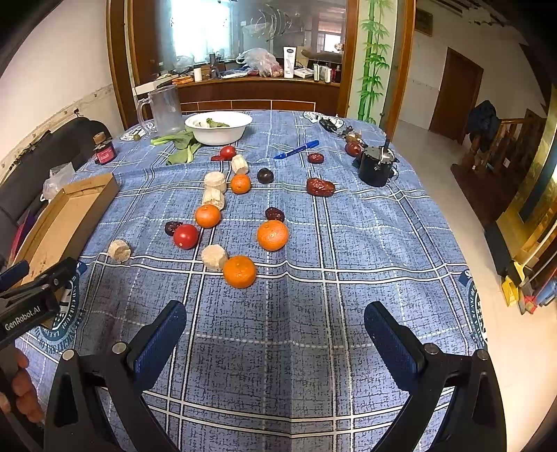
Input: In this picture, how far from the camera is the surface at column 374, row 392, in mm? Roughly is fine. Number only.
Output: 142
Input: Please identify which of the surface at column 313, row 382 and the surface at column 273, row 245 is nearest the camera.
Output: surface at column 313, row 382
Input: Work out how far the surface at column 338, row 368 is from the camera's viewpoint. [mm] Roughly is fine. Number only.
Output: 162
